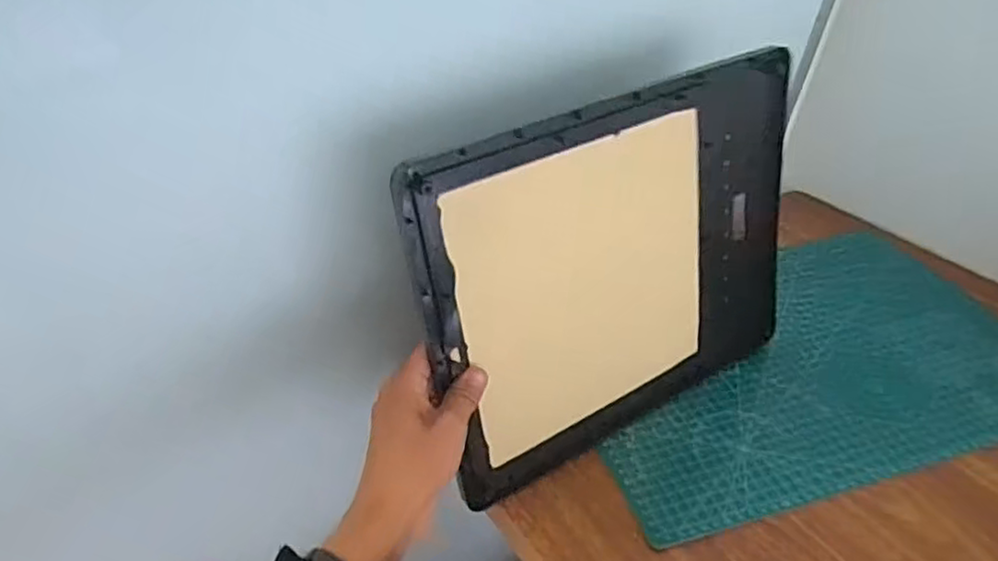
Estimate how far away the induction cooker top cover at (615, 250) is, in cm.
52.4
